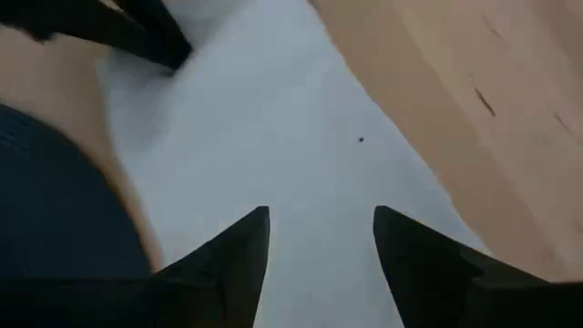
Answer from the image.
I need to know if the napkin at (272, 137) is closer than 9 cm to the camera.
No

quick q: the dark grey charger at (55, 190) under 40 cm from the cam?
Yes

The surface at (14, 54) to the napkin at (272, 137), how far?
19 cm

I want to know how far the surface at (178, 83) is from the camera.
The camera is 18 cm from the surface at (178, 83).

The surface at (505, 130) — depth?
The surface at (505, 130) sits about 16 cm away.

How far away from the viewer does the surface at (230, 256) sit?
Maybe 7 cm.

